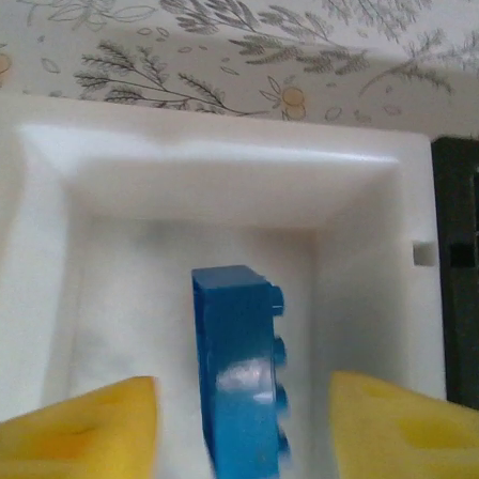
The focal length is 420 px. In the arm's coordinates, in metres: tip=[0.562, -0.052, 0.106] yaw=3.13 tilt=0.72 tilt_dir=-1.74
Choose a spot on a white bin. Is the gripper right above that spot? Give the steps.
White bin: at (212, 135)
Going straight down, the gripper lands at: (216, 376)
Offset right in the picture ≈ -0.008 m
Offset up in the picture ≈ 0.066 m
Picture right, in the arm's axes = (cos(yaw), sin(yaw)) = (cos(3.13), sin(3.13)) = (-1.000, 0.012)
Picture up, in the arm's axes = (-sin(yaw), cos(yaw)) = (-0.012, -1.000)
Move = offset right * picture right + offset up * picture up = -0.008 * (-1.000, 0.012) + 0.066 * (-0.012, -1.000) = (0.007, -0.066) m
New position = tip + move = (0.562, -0.052) + (0.007, -0.066) = (0.569, -0.118) m
Distance to move = sqrt(0.007^2 + (-0.066)^2) = 0.066 m
Lined up (within 0.02 m)? 0.066 >= 0.02, so no
